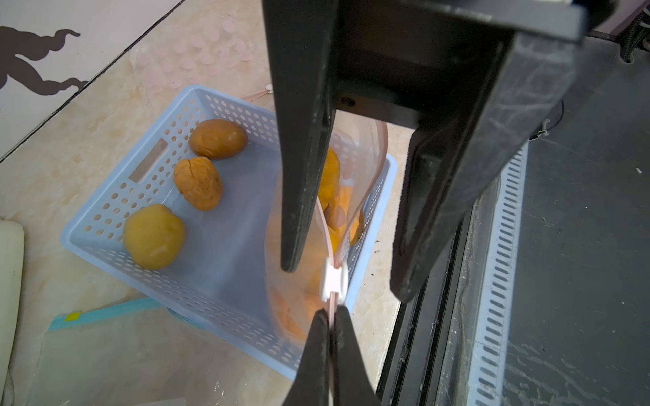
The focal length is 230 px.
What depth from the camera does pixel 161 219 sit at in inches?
12.02

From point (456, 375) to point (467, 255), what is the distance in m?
0.142

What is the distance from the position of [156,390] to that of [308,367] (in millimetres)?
333

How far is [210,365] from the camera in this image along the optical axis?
280 mm

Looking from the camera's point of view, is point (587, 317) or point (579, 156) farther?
point (579, 156)

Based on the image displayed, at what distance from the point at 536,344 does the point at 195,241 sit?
0.473m

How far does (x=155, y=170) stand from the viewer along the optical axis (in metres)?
0.338

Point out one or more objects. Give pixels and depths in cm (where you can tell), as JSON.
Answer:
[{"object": "clear plastic zipper bag", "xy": [364, 158]}, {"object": "pale blue perforated plastic basket", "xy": [115, 197], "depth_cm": 29.8}]

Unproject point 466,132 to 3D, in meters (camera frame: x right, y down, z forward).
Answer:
(0.039, -0.017, 0.065)

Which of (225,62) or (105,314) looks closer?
(105,314)

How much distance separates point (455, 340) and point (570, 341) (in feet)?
0.470

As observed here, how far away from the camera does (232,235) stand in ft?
1.116

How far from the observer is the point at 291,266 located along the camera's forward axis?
8.6cm

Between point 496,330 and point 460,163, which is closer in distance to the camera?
point 460,163

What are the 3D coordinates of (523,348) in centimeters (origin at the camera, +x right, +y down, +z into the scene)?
(24.4, 18.0, 28.3)

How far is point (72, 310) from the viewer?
11.97 inches

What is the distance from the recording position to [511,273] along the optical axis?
1.042ft

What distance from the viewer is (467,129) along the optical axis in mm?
64
